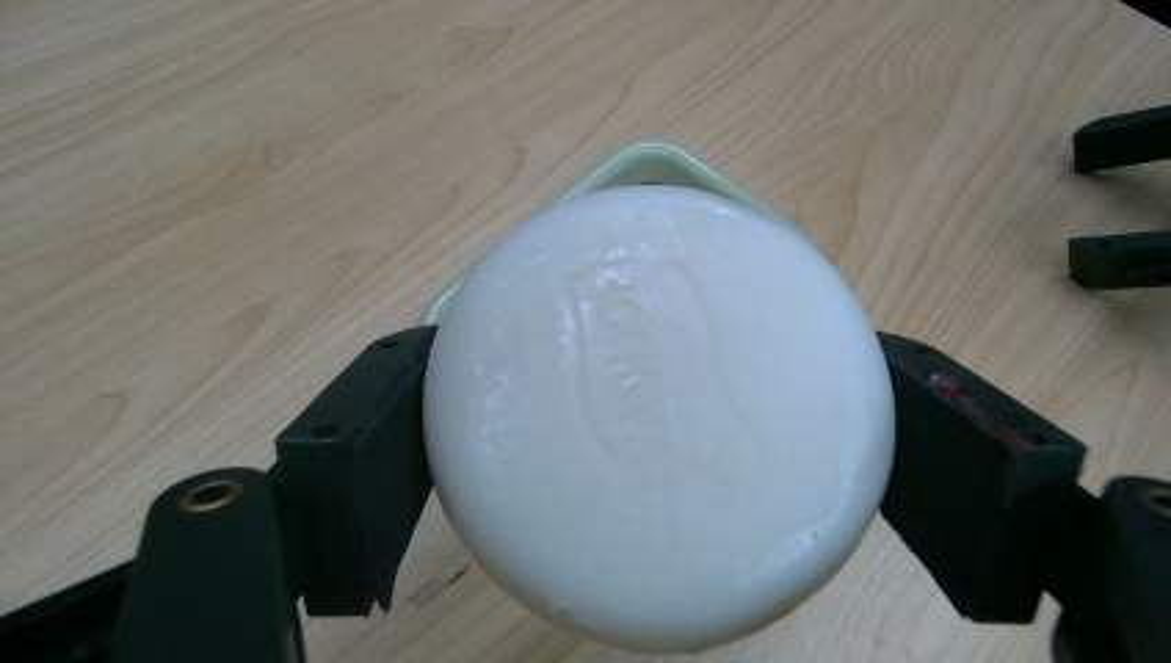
open gripper how much for the round white soap bar @ <661, 407>?
Answer: 6.0 cm
